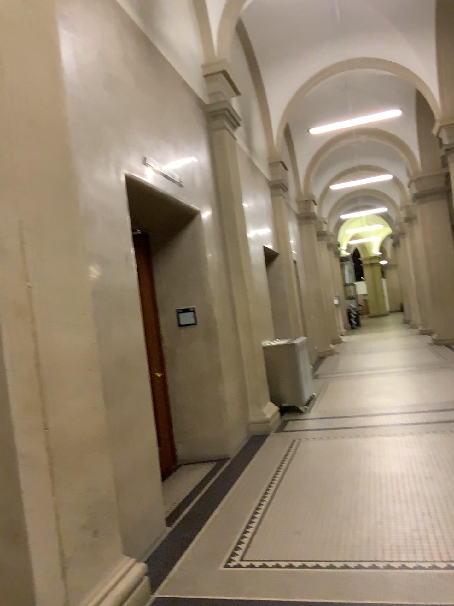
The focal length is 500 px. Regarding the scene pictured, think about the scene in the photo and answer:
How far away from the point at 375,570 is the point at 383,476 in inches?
58.2

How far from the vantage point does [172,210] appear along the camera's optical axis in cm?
496

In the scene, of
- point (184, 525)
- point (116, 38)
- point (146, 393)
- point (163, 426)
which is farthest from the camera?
point (163, 426)

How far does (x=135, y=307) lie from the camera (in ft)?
12.1

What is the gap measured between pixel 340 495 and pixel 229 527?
91cm

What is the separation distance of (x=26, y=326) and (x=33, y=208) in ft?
1.93

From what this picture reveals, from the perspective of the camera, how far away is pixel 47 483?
2334 mm

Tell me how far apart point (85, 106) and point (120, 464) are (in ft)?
7.80

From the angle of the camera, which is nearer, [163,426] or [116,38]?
[116,38]

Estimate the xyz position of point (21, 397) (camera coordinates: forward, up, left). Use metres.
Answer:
(2.31, -0.47, 0.94)

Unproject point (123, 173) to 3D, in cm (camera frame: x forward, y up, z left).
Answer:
(386, 95, 79)

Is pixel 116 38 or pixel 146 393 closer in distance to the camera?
pixel 146 393

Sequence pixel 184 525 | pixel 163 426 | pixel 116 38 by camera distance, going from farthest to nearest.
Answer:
1. pixel 163 426
2. pixel 116 38
3. pixel 184 525

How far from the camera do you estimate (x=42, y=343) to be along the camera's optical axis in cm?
239

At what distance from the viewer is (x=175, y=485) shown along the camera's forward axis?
14.4 ft

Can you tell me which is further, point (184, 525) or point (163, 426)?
point (163, 426)

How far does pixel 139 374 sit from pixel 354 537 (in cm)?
174

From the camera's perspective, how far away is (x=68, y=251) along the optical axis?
8.66ft

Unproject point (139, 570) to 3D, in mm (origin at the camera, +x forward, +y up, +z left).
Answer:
(2861, -1560, 493)

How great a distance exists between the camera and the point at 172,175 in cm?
468

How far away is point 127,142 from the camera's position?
13.1 ft

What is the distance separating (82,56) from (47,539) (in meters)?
2.99

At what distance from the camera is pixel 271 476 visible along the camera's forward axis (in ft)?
14.6
